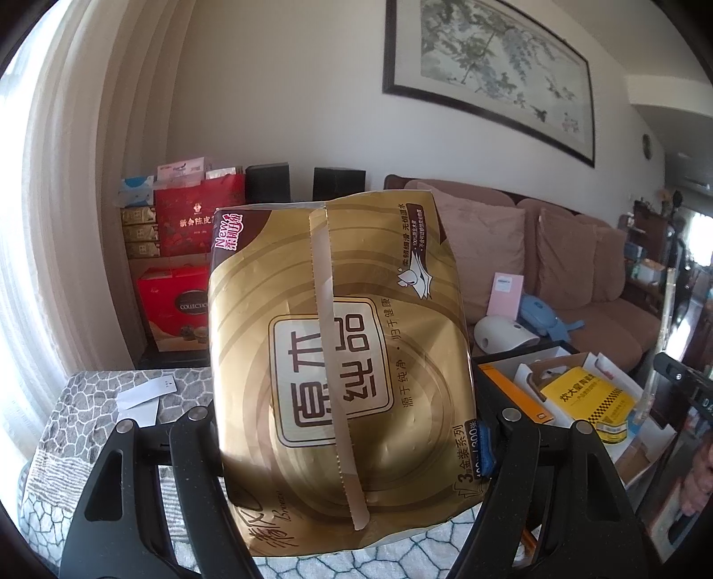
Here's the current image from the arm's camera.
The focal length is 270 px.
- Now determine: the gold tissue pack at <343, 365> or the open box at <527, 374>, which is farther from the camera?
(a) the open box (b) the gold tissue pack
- (a) the open box
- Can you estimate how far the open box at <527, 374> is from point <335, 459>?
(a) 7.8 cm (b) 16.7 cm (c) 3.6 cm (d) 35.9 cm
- (d) 35.9 cm
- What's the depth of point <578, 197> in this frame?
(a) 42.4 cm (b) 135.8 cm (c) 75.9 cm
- (b) 135.8 cm
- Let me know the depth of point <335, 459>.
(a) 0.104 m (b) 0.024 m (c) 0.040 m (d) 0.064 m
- (d) 0.064 m
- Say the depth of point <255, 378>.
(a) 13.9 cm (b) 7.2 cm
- (b) 7.2 cm
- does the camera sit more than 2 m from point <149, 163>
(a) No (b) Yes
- (a) No
